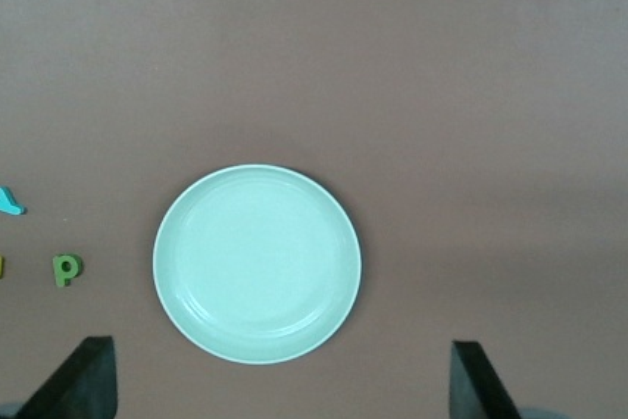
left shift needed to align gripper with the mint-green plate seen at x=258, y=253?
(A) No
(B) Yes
B
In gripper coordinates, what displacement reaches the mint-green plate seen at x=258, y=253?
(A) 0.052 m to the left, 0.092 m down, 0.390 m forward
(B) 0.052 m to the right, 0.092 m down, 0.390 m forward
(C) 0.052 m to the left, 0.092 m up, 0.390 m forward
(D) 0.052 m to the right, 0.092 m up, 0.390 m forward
A
